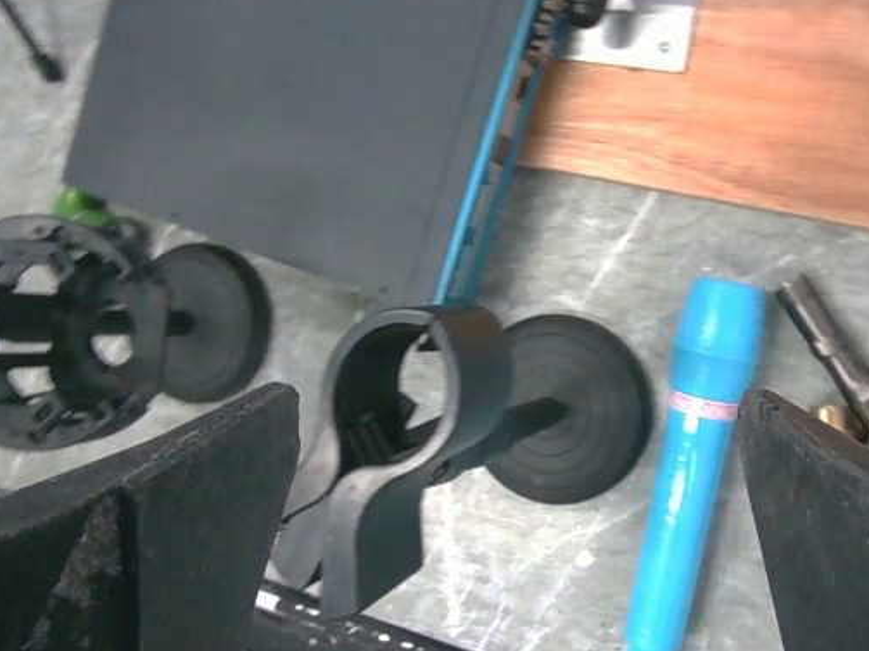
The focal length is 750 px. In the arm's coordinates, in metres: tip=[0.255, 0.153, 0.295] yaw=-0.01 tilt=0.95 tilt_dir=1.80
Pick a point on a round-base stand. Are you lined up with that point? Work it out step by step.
Round-base stand: at (577, 403)
Spot straight below the gripper: (687, 363)
Gap right in the image ~ -0.064 m
Gap up in the image ~ -0.024 m
Image right, in the arm's axes = (cos(yaw), sin(yaw)) = (cos(-0.01), sin(-0.01)) = (1.000, -0.010)
Image up, in the arm's axes = (-sin(yaw), cos(yaw)) = (0.010, 1.000)
Move = gap right * image right + gap up * image up = -0.064 * (1.000, -0.010) + (-0.024) * (0.010, 1.000) = (-0.064, -0.023) m
Target = tip + move = (0.255, 0.153) + (-0.064, -0.023) = (0.191, 0.130) m
Length of the move = sqrt((-0.064)**2 + (-0.023)**2) = 0.068 m
Lined up (within 0.02 m)? 0.068 >= 0.02, so no
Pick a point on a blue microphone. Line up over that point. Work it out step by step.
Blue microphone: at (686, 463)
Spot straight below the gripper: (687, 363)
Gap right in the image ~ -0.001 m
Gap up in the image ~ -0.051 m
Image right, in the arm's axes = (cos(yaw), sin(yaw)) = (cos(-0.01), sin(-0.01)) = (1.000, -0.010)
Image up, in the arm's axes = (-sin(yaw), cos(yaw)) = (0.010, 1.000)
Move = gap right * image right + gap up * image up = -0.001 * (1.000, -0.010) + (-0.051) * (0.010, 1.000) = (-0.002, -0.051) m
Target = tip + move = (0.255, 0.153) + (-0.002, -0.051) = (0.253, 0.102) m
Length of the move = sqrt((-0.002)**2 + (-0.051)**2) = 0.051 m
Lined up to begin with (within 0.02 m)? 0.051 >= 0.02, so no
